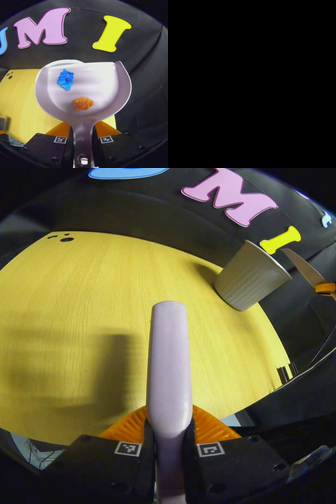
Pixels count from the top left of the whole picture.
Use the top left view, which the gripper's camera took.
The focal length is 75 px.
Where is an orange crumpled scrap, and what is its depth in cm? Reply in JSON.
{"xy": [83, 104], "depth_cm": 15.4}
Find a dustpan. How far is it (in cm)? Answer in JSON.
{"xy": [109, 93], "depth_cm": 15.9}
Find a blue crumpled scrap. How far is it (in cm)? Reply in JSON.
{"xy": [65, 79], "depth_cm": 17.4}
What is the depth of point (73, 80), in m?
0.177
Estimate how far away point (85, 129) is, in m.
0.097
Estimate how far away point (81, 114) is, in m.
0.146
